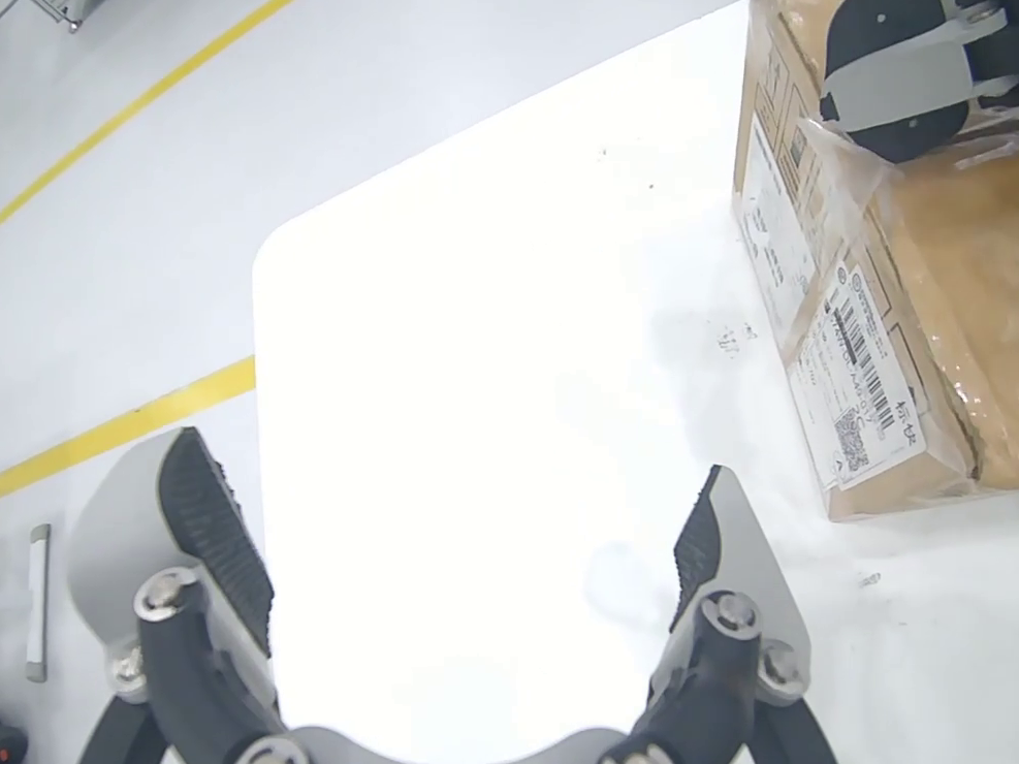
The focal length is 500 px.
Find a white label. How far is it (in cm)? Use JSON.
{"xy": [846, 375], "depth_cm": 21.2}
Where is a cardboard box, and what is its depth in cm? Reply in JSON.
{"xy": [956, 315], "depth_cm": 14.7}
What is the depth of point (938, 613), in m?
0.26
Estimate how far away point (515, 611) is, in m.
0.35
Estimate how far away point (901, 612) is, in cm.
26.4
